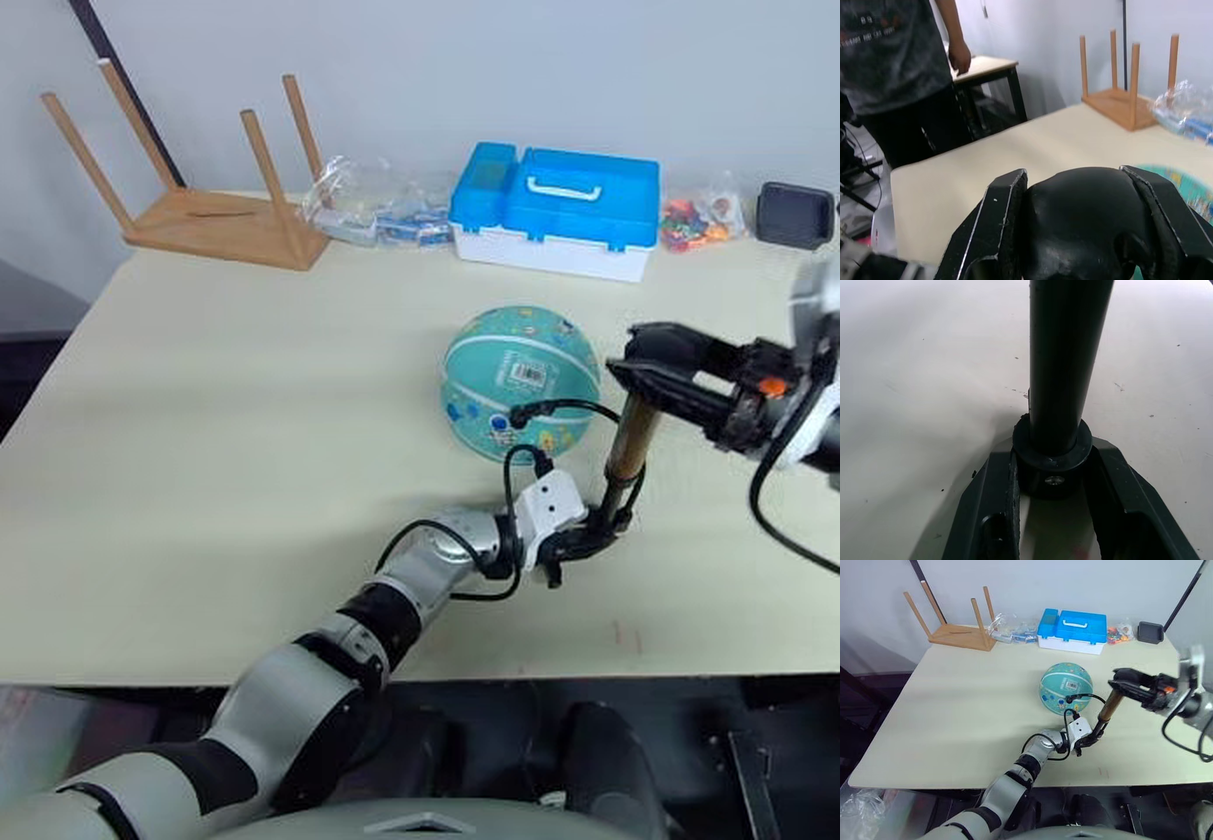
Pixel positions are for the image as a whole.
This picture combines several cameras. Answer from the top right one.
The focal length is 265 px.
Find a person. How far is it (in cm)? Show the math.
Position in the image: (900, 75)
Edges: (841, 91), (946, 60)
Apparent span = sqrt((946 - 841)^2 + (91 - 60)^2) = 109 px
Actual span: about 34.1 cm
Depth = focal length * actual span / apparent span = 265 * 34.1 / 109 = 82.9 cm
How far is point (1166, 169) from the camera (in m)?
0.272
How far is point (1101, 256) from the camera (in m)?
0.061
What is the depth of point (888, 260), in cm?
26.0
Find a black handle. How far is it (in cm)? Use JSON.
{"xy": [1078, 233], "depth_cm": 6.5}
